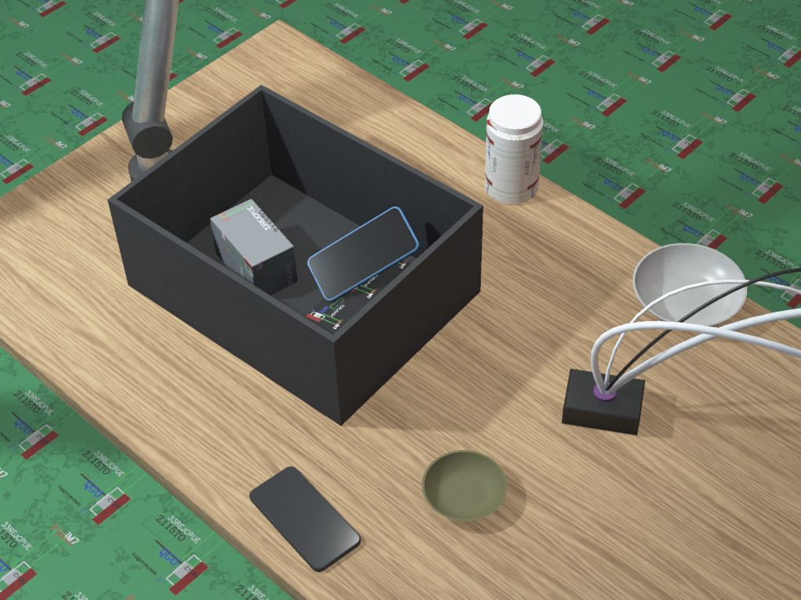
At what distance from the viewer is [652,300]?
1.99 m

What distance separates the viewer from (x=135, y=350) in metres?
1.96

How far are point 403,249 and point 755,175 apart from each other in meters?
1.48

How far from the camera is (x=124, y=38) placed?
11.617 feet

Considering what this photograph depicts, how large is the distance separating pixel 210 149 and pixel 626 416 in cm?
69.3

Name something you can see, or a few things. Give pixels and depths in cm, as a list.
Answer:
- jar (513, 149): 203.9 cm

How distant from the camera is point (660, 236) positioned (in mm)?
3054

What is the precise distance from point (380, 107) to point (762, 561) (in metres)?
0.96

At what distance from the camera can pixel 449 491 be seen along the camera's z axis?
5.865 feet

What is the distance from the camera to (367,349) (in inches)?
71.56

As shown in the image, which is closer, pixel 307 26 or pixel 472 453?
pixel 472 453

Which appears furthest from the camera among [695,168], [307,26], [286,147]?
[307,26]

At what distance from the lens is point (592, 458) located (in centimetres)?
182.2

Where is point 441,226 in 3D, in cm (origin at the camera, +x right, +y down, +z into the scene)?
(5.6, -10.1, 196.4)

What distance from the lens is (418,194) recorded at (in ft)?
6.41

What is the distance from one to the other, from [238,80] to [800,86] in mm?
1595

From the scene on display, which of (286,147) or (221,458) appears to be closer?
(221,458)

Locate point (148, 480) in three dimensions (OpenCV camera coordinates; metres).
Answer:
(-0.469, 0.335, 2.665)
